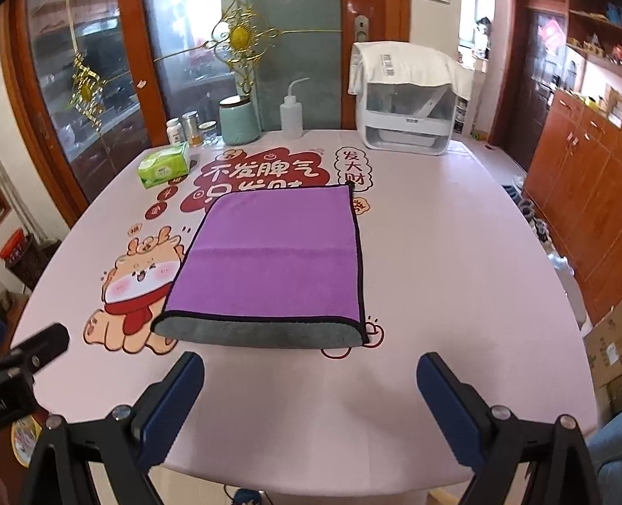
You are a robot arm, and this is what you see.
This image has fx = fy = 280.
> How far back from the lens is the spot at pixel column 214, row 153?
73.8 cm
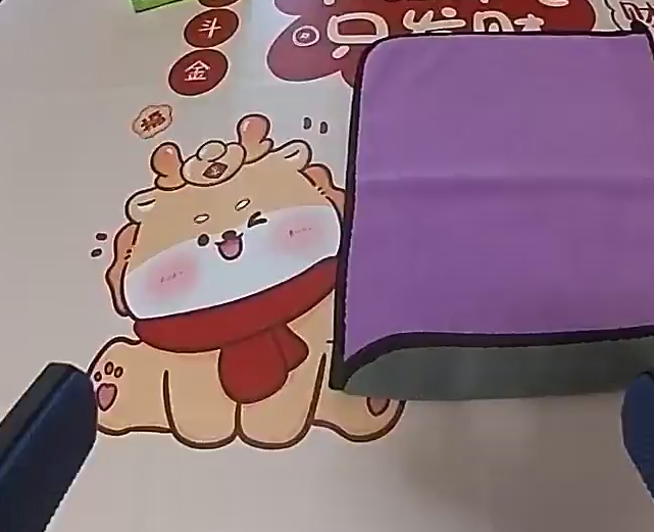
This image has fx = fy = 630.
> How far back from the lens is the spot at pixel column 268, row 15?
59.4 cm
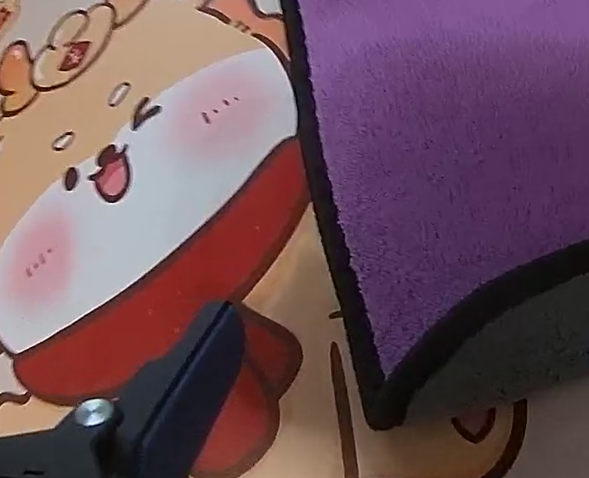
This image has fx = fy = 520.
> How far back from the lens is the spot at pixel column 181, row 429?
8.8 cm
